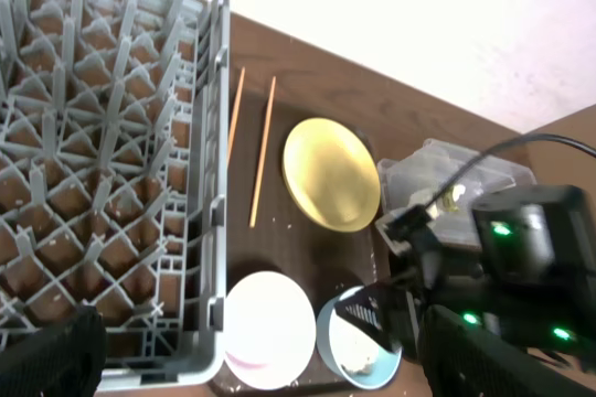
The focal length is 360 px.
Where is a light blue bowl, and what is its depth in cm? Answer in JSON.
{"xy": [385, 365], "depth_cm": 46.7}
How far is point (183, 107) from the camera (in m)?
0.462
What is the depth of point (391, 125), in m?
0.694
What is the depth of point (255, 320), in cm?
42.0
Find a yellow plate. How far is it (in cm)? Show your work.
Position in the image: (332, 181)
Opposite edges: (303, 121), (358, 229)
Apparent span = sqrt((358 - 303)**2 + (229 - 121)**2) = 121 px
Physical span ~ 18.4 cm
Depth = focal length * physical span / apparent span = 360 * 18.4 / 121 = 54.7 cm
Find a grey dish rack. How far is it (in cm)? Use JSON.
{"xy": [64, 98], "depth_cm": 37.9}
